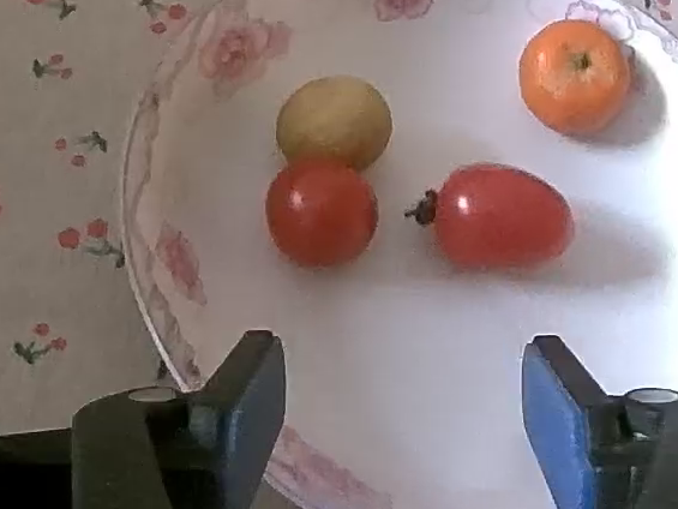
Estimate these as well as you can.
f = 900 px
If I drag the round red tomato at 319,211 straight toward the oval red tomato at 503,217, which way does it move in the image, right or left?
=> Right.
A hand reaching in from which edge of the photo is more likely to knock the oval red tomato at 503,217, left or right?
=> Right.
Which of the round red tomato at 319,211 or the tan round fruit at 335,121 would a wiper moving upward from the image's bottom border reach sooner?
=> The round red tomato.
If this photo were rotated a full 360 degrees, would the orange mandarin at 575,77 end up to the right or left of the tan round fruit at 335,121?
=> Right.
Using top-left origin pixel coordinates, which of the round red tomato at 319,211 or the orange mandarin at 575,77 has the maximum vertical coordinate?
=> The round red tomato.
